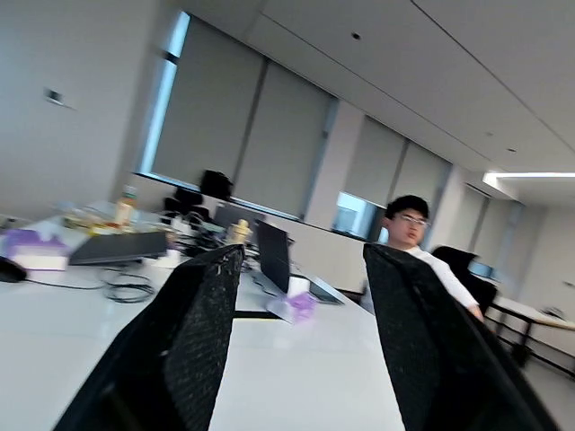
If I'm looking through this camera, how far away is the spot at pixel (15,398)? Report lengths in centimeters. Format: JSON -> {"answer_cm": 28}
What distance separates the spot at pixel (127,274) from the camera? Report lengths in centimeters. Format: JSON -> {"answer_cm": 71}
Check whether the distance from the camera to the spot at pixel (110,277) is below 40 centimeters. Format: JSON -> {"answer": false}
